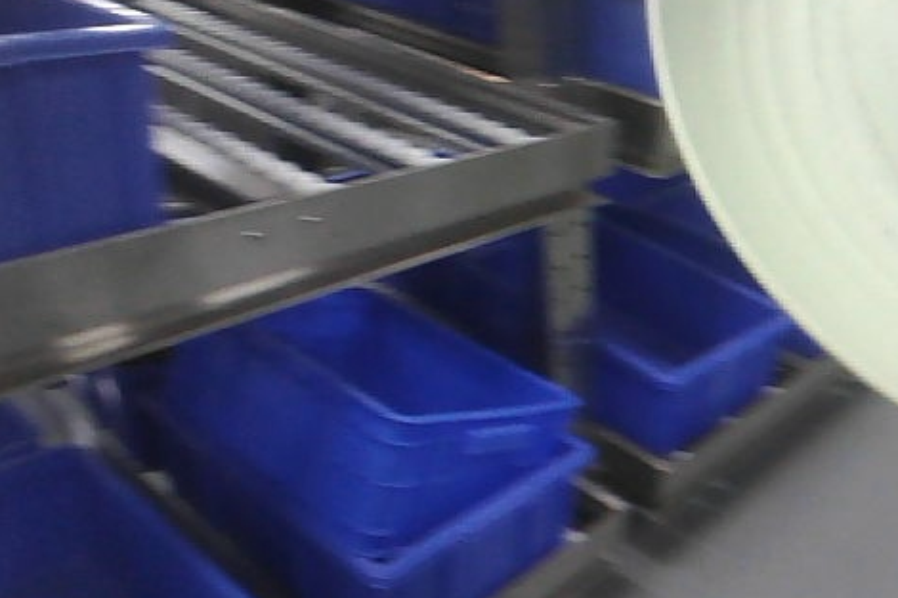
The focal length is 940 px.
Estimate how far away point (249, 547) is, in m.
1.135
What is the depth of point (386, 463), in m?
0.990
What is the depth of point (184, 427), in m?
1.142
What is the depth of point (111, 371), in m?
1.257
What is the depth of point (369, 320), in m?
1.385
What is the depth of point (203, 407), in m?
1.126
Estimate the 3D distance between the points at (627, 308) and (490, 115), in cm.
65.6
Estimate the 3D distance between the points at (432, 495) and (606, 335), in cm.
79.7
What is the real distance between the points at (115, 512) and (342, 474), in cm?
26.5
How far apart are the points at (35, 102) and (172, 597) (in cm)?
55.5
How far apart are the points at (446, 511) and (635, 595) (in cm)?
53.4
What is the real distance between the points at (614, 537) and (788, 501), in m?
0.342
